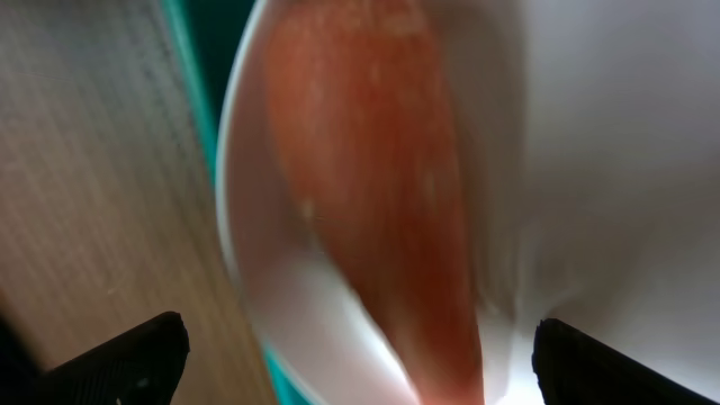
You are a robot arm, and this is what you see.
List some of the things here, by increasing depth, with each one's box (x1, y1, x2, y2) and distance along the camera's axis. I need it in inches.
teal tray: [163, 0, 309, 405]; 2.6 in
white bowl: [217, 0, 720, 405]; 2.8 in

